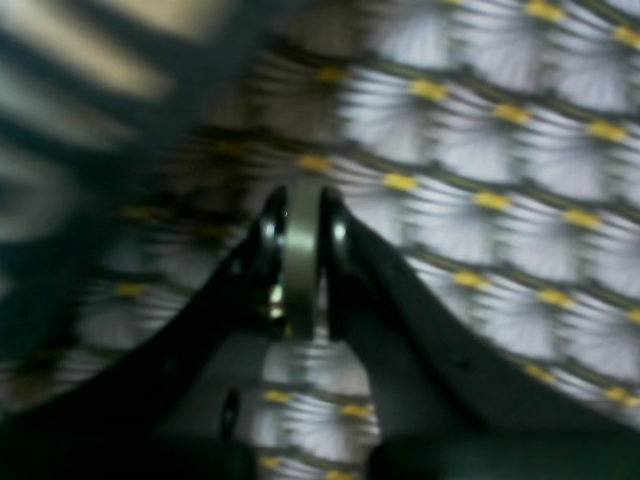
The surface at (301, 28) or the surface at (55, 349), farther from camera?
Answer:
The surface at (55, 349).
The surface at (437, 181) is how far from the surface at (55, 349)? [inches]
Answer:
5.5 inches.
Tell me how far into the scene the surface at (314, 373) sits, measured from the camera. [inches]
Answer:
4.9 inches.
Distance of the surface at (548, 361) from the lens? [inches]
Answer:
4.7 inches.
Find the distance between the surface at (437, 181) and the camera. [inches]
Answer:
4.4 inches.
What's the straight distance from the surface at (575, 237) over to the surface at (548, 361)? [inches]
Answer:
1.6 inches.
